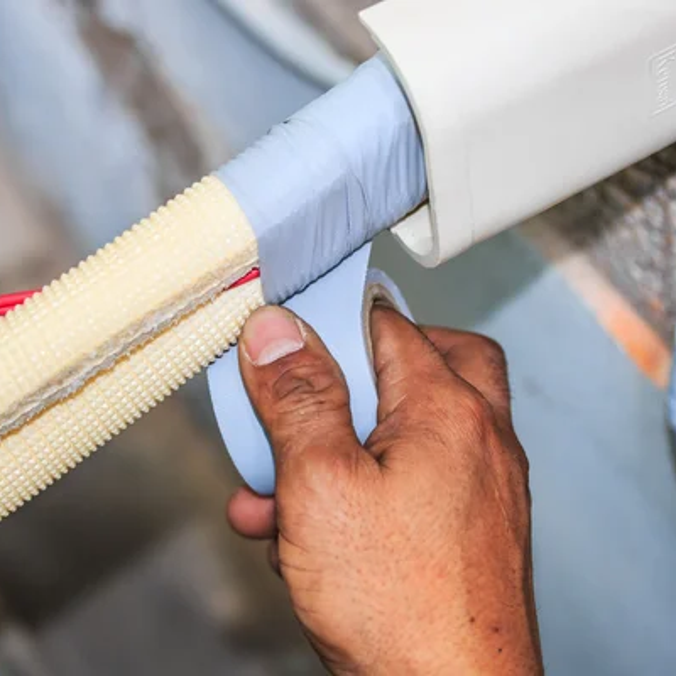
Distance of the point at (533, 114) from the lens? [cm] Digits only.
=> 38.2
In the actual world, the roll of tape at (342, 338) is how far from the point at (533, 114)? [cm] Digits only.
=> 8.2
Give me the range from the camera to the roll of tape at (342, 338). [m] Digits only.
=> 0.422
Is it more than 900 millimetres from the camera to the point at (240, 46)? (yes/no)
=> no
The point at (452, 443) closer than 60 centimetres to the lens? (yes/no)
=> yes
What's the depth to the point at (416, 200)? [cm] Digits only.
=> 41.0
